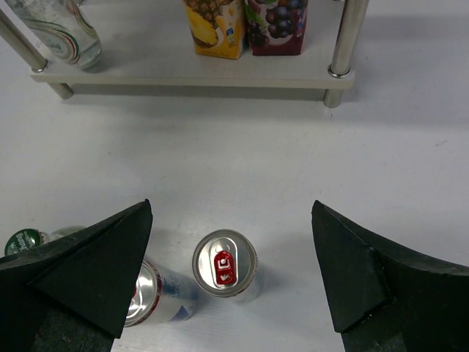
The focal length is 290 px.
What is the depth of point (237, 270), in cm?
22.3
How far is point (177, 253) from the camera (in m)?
0.368
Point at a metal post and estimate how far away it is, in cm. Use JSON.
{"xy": [354, 12], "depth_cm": 30.0}
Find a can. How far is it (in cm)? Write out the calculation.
Pixel: (225, 269)
Edge pixels: (195, 276), (257, 258)
Span in the image = sqrt((257 - 195)^2 + (276 - 258)^2) = 65 px
Real span ≈ 5.1 cm
Distance from the camera = focal length * real span / span in the image = 290 * 5.1 / 65 = 22.8 cm
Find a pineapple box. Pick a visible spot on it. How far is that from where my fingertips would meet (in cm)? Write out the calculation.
Where the fingertips would meet: pixel (230, 210), depth ≈ 14.9 cm
Pineapple box: pixel (215, 20), depth ≈ 35.5 cm
Forward = object depth - fingertip depth = 35.5 - 14.9 = 20.6 cm
Right of the fingertips ≈ -2.5 cm
Down from the fingertips ≈ -21.0 cm
Straight-line distance = sqrt(forward^2 + right^2 + down^2) = sqrt(20.6^2 + (-2.5)^2 + (-21.0)^2) = 29.5 cm
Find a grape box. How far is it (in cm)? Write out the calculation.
Pixel: (275, 21)
Edge pixels: (248, 27), (305, 27)
Span in the image = 305 - 248 = 57 px
Real span ≈ 7.4 cm
Distance from the camera = focal length * real span / span in the image = 290 * 7.4 / 57 = 37.6 cm
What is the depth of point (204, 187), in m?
0.404
